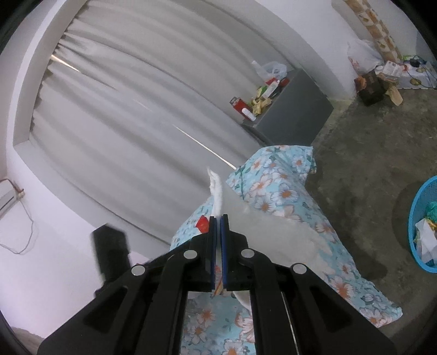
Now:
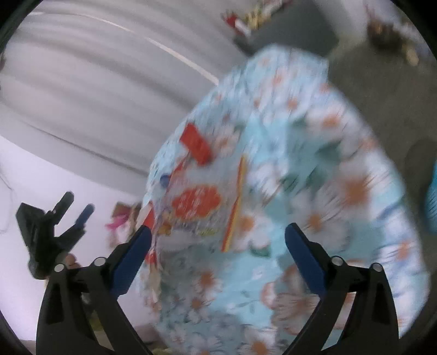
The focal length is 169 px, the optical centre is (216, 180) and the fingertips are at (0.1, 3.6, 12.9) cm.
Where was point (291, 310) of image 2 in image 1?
[249, 327]
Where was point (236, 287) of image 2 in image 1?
[222, 317]
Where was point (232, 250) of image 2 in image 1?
[222, 296]
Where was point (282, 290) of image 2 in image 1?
[245, 316]
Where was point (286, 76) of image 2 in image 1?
[266, 181]
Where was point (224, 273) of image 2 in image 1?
[217, 309]
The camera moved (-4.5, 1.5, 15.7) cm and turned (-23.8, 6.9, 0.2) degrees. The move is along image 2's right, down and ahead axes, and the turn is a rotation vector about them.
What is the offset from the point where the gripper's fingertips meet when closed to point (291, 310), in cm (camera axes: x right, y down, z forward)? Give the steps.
Match in image 1: (249, 327)
Lens distortion: too large to triangulate
Depth by eye ≈ 11.0 cm
Right of the camera ≈ 6.9 cm
Down from the camera ≈ 12.0 cm
Offset = (right, down, depth) - fingertips = (6.9, 12.0, 11.0) - (0.1, 3.6, 12.9) = (6.8, 8.4, -1.9) cm
If I closed now, would that point be between the fingertips? no
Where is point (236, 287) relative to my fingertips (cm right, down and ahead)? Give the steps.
Match in image 1: (222, 317)
Lens distortion: too large to triangulate
Depth by eye ≈ 16.4 cm
Right of the camera ≈ 2.3 cm
Down from the camera ≈ 12.2 cm
Offset = (right, down, depth) - fingertips = (2.3, 12.2, 16.4) - (0.1, 3.6, 12.9) = (2.2, 8.6, 3.5) cm
If I closed now, would that point be between the fingertips? no
